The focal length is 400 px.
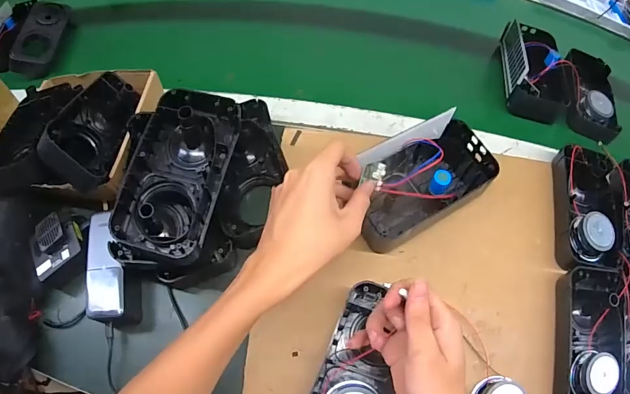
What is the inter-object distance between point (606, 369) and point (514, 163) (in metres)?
0.305

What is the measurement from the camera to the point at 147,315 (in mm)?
447

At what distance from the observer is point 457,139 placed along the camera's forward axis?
0.475 metres

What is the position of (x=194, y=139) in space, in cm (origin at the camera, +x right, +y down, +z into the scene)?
(-13.4, -6.5, 42.5)

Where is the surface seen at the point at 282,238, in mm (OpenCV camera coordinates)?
(-25, 32, 307)

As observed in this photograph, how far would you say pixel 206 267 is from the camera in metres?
0.432

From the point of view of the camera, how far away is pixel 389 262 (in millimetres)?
447

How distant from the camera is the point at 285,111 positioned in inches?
21.52

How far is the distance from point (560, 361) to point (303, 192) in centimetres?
35.6

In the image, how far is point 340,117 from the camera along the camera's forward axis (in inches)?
21.52

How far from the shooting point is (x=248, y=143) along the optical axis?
0.518 metres

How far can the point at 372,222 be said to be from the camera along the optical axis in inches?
18.20

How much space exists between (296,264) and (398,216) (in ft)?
0.690

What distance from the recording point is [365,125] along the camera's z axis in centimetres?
54.0

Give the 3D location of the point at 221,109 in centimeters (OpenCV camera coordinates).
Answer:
(-10.6, -9.9, 43.7)
